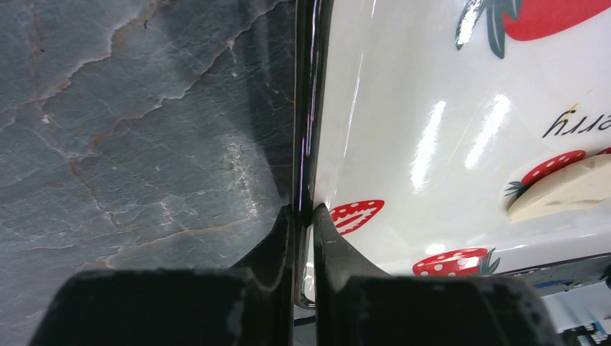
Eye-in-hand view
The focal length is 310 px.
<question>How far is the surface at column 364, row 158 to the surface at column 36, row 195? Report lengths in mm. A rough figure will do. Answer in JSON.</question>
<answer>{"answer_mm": 133}</answer>
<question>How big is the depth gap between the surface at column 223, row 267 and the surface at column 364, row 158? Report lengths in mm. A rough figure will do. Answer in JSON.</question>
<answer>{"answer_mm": 52}</answer>
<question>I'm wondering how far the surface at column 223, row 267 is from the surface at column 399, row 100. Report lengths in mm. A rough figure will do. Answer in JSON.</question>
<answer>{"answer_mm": 142}</answer>
